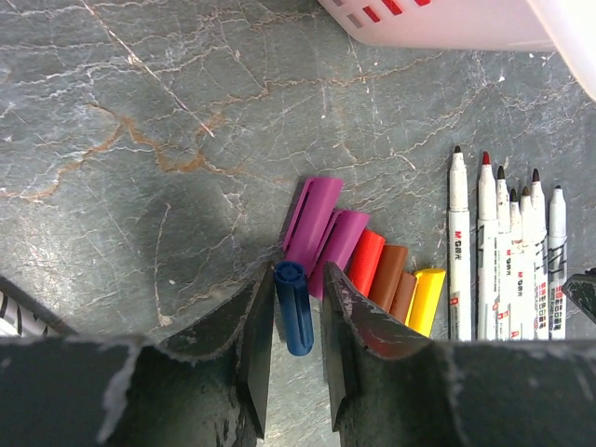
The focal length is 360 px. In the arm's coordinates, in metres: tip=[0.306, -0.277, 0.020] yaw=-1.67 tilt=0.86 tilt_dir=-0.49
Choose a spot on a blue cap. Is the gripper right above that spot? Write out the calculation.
Blue cap: pixel (291, 275)
Where the gripper would land: (297, 269)
Error right in the picture: about -0.005 m
Error up in the picture: about 0.000 m
Picture right, in the arm's axes = (cos(yaw), sin(yaw)) = (cos(-1.67), sin(-1.67)) = (-0.099, -0.995)
Picture up, in the arm's axes = (-sin(yaw), cos(yaw)) = (0.995, -0.099)
Move = error right * picture right + error up * picture up = -0.005 * (-0.099, -0.995) + 0.000 * (0.995, -0.099) = (0.000, 0.005) m
Target = tip + move = (0.306, -0.277) + (0.000, 0.005) = (0.306, -0.272) m
Length of the move = sqrt(0.000^2 + 0.005^2) = 0.005 m
Lined up (within 0.02 m)? 0.005 < 0.02, so yes
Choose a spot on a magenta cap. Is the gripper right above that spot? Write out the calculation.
Magenta cap: pixel (346, 225)
Where the gripper would land: (297, 269)
Error right in the picture: about 0.020 m
Error up in the picture: about 0.017 m
Picture right, in the arm's axes = (cos(yaw), sin(yaw)) = (cos(-1.67), sin(-1.67)) = (-0.099, -0.995)
Picture up, in the arm's axes = (-sin(yaw), cos(yaw)) = (0.995, -0.099)
Move = error right * picture right + error up * picture up = 0.020 * (-0.099, -0.995) + 0.017 * (0.995, -0.099) = (0.015, -0.022) m
Target = tip + move = (0.306, -0.277) + (0.015, -0.022) = (0.321, -0.299) m
Length of the move = sqrt(0.015^2 + (-0.022)^2) = 0.027 m
Lined up (within 0.02 m)? 0.027 >= 0.02, so no
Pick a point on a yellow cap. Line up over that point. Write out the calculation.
Yellow cap: pixel (431, 278)
Where the gripper would land: (297, 269)
Error right in the picture: about 0.069 m
Error up in the picture: about -0.011 m
Picture right, in the arm's axes = (cos(yaw), sin(yaw)) = (cos(-1.67), sin(-1.67)) = (-0.099, -0.995)
Picture up, in the arm's axes = (-sin(yaw), cos(yaw)) = (0.995, -0.099)
Move = error right * picture right + error up * picture up = 0.069 * (-0.099, -0.995) + (-0.011) * (0.995, -0.099) = (-0.018, -0.068) m
Target = tip + move = (0.306, -0.277) + (-0.018, -0.068) = (0.288, -0.345) m
Length of the move = sqrt((-0.018)^2 + (-0.068)^2) = 0.070 m
Lined up already (within 0.02 m)? 0.070 >= 0.02, so no
